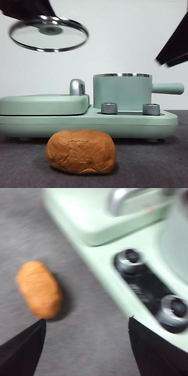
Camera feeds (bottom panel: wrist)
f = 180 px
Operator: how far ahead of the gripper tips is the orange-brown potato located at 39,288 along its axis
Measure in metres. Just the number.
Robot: 0.124
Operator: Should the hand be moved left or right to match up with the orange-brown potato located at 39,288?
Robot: left
